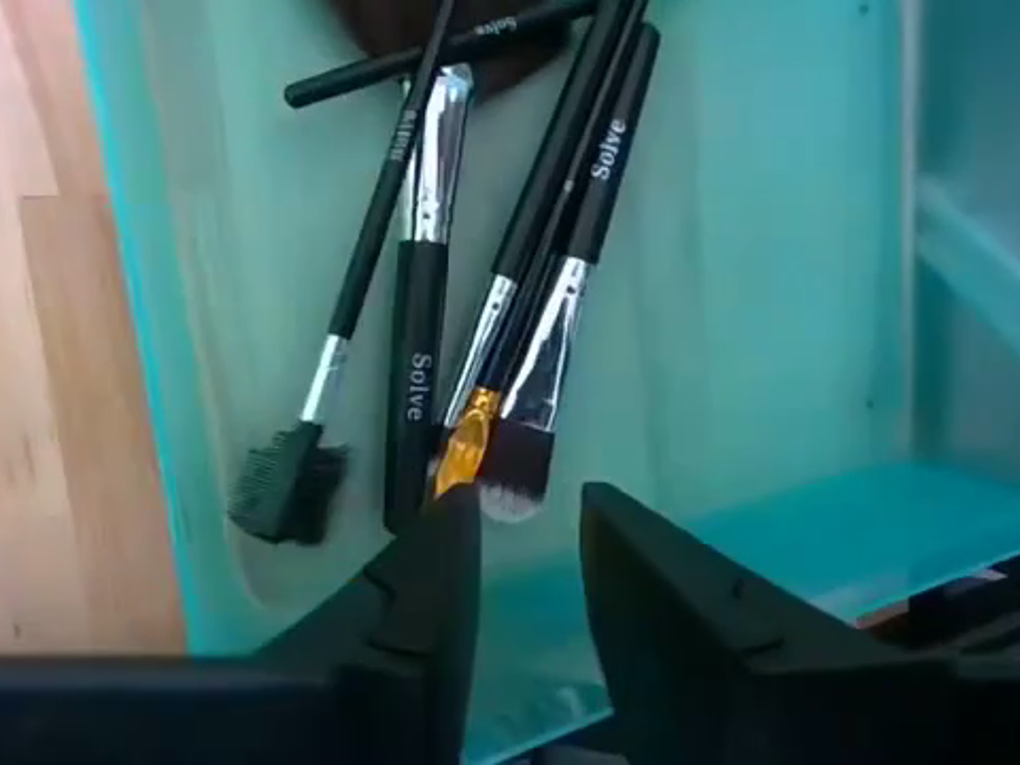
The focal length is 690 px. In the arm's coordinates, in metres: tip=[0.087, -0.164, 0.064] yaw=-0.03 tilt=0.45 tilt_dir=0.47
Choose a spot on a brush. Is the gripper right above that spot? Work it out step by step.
Brush: pixel (292, 468)
Spot straight below the gripper: (410, 435)
Gap right in the image: about -0.028 m
Gap up in the image: about -0.006 m
Image right, in the arm's axes = (cos(yaw), sin(yaw)) = (cos(-0.03), sin(-0.03)) = (1.000, -0.030)
Image up, in the arm's axes = (-sin(yaw), cos(yaw)) = (0.030, 1.000)
Move = gap right * image right + gap up * image up = -0.028 * (1.000, -0.030) + (-0.006) * (0.030, 1.000) = (-0.028, -0.005) m
Goal = tip + move = (0.087, -0.164) + (-0.028, -0.005) = (0.059, -0.169) m
Distance to move = sqrt((-0.028)^2 + (-0.005)^2) = 0.028 m
Lined up (within 0.02 m)? 0.028 >= 0.02, so no
